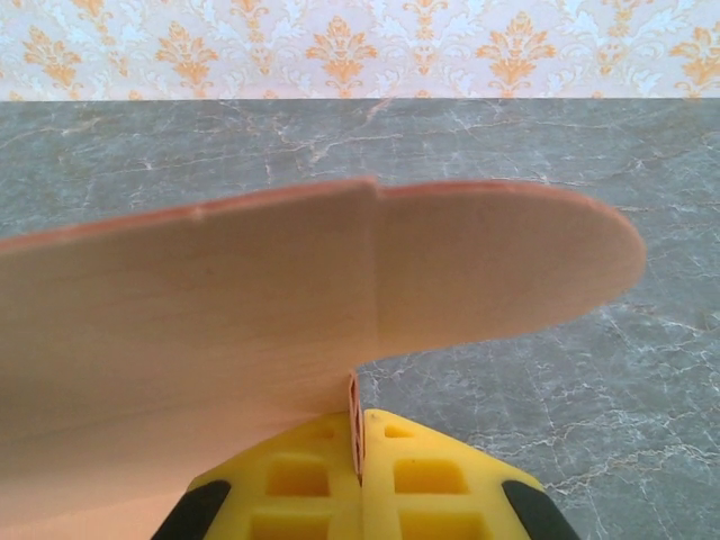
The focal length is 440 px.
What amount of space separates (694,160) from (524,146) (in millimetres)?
113

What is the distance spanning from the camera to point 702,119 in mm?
329

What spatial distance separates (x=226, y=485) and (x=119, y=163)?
364 millimetres

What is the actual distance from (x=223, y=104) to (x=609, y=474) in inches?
15.77

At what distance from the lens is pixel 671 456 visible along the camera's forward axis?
0.183m

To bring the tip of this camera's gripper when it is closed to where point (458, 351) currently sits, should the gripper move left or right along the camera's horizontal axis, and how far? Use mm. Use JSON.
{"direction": "right", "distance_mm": 47}

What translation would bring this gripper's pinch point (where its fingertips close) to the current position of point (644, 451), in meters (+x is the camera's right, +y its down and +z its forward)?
(0.118, 0.044, 0.092)

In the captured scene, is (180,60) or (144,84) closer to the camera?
(180,60)

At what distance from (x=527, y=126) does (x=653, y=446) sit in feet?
0.796

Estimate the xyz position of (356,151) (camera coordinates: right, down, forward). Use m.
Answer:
(-0.007, -0.089, 0.340)

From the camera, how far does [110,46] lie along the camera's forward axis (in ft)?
1.309

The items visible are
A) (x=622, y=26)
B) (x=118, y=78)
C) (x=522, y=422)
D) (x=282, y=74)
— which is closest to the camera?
(x=522, y=422)

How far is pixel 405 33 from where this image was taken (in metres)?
0.351

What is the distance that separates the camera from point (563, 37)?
335 millimetres

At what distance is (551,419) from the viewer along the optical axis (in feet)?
0.646

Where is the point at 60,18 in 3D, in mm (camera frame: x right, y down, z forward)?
(-270, -220, 387)

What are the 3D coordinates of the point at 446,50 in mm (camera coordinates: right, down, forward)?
(66, -176, 356)

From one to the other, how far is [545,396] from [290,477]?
16.6 cm

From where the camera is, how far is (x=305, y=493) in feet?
0.235

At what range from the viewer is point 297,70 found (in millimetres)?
389

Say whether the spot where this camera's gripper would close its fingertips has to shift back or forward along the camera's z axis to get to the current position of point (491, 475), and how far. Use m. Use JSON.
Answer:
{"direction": "back", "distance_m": 0.028}

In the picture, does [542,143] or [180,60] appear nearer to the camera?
[542,143]

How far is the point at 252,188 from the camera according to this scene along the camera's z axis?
321mm

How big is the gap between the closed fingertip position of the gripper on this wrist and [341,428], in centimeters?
1.4

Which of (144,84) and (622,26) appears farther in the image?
(144,84)

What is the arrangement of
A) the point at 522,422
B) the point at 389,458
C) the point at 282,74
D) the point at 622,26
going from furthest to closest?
the point at 282,74, the point at 622,26, the point at 522,422, the point at 389,458

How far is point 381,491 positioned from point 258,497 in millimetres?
17
